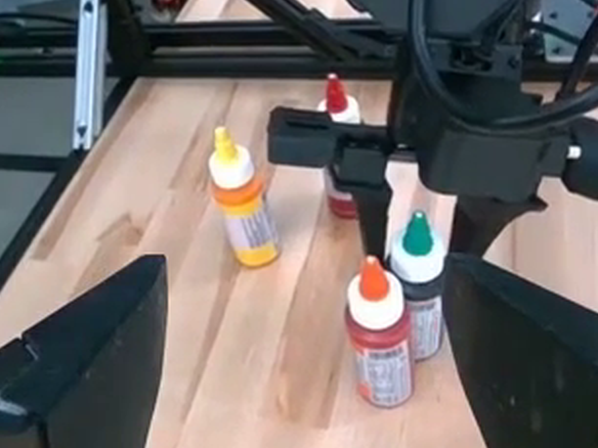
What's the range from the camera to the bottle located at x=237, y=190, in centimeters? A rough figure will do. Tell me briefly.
Relative to the camera, the bottle located at x=237, y=190 sits at a depth of 41 centimeters.
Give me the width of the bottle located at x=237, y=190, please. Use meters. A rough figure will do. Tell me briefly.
The breadth of the bottle located at x=237, y=190 is about 0.03 meters.
